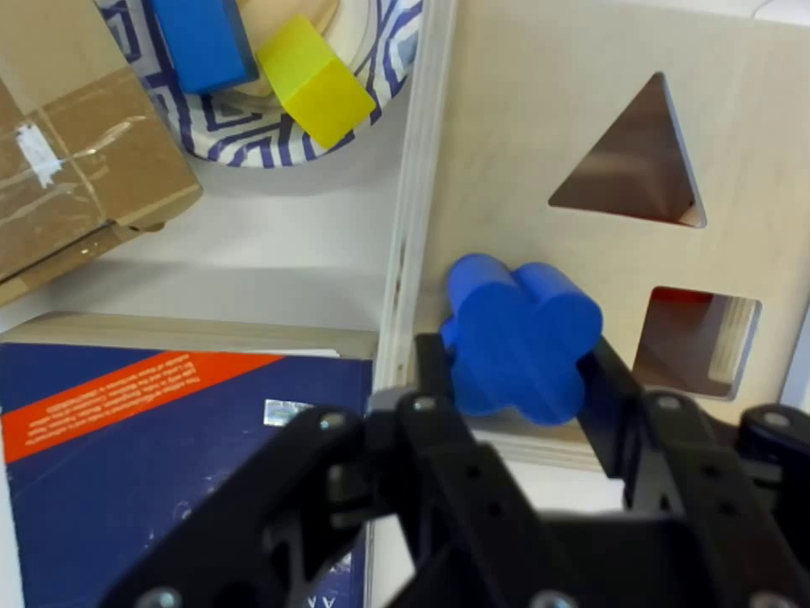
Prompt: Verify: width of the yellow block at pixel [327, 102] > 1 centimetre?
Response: yes

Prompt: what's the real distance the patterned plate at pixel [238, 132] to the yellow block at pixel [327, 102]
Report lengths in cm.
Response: 5.9

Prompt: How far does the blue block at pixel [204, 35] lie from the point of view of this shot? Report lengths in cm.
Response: 26.8

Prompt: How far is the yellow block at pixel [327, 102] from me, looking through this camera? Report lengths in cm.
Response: 25.4

